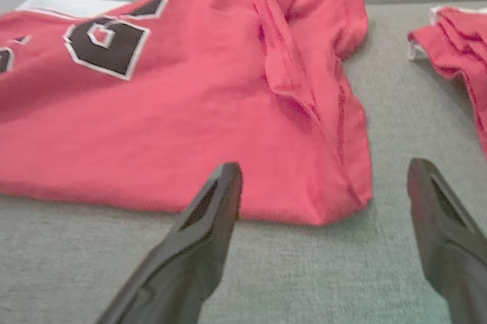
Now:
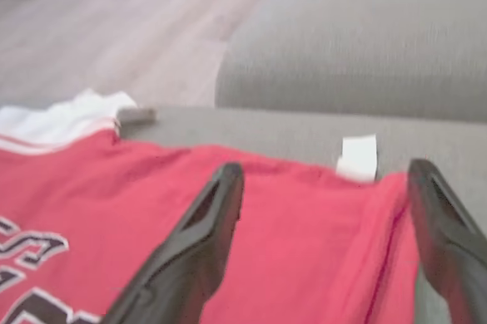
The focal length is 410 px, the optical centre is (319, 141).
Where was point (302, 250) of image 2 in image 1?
[184, 55]
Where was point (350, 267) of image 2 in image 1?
[224, 54]
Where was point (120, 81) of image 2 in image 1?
out of view
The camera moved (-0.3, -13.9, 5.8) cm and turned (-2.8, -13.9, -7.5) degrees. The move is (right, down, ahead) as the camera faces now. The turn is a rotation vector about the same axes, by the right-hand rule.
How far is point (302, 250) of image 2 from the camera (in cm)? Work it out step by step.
Same point in image 1: (184, 55)
Lens distortion: small
Corrected for the turn = (184, 55) rotated by (2.8, 13.9, 7.5) degrees = (300, 28)
Disparity in y = 28 − 250 = -222 px
Pixels from centre = 28 − 141 = -113 px
Depth = (focal length × move down − pixels from centre × move ahead) / disparity = (410 × (-13.9) − (-113) × 5.8) / (-222) = (-5699 − (-655.4)) / (-222) = -5043.6 / (-222) = 22.7 cm
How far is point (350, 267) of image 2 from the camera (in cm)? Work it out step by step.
Same point in image 1: (224, 54)
Lens distortion: small
Corrected for the turn = (224, 54) rotated by (2.8, 13.9, 7.5) degrees = (338, 30)
Disparity in y = 30 − 267 = -237 px
Pixels from centre = 30 − 141 = -111 px
Depth = (focal length × move down − pixels from centre × move ahead) / disparity = (410 × (-13.9) − (-111) × 5.8) / (-237) = (-5699 − (-643.8)) / (-237) = -5055.2 / (-237) = 21.3 cm
